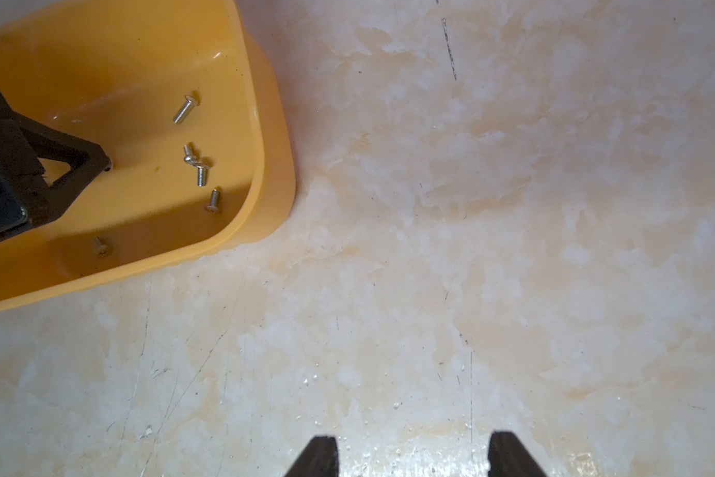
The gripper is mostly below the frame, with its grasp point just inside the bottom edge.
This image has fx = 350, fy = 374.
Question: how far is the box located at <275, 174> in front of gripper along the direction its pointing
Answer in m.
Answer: Looks like 0.149 m.

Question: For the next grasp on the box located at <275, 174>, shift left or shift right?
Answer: The answer is left.

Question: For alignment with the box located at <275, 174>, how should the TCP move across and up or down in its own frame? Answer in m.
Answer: Move 0.082 m to the left and 0.040 m up.

